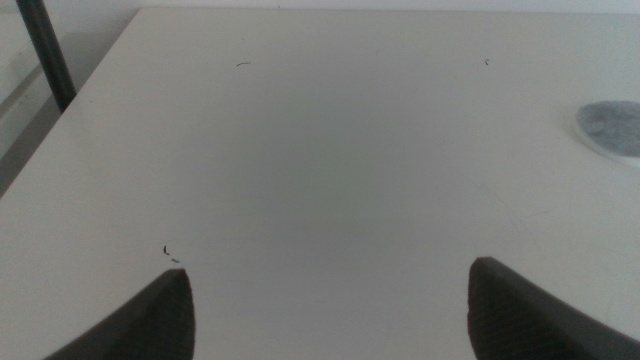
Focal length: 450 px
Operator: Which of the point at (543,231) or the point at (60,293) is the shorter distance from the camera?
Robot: Should be the point at (60,293).
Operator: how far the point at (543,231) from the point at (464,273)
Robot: Roughly 65 millimetres.
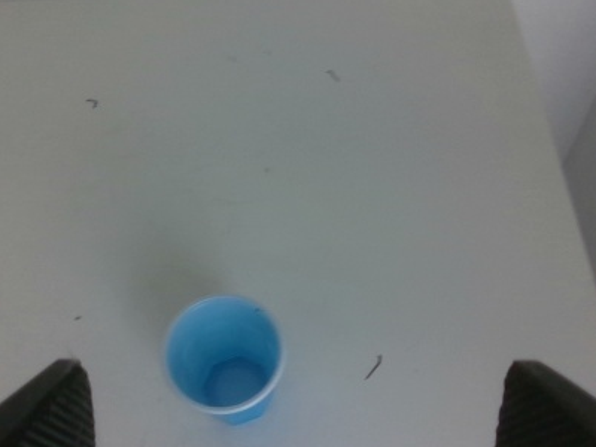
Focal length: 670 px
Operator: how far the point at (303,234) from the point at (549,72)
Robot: Roughly 446 millimetres.
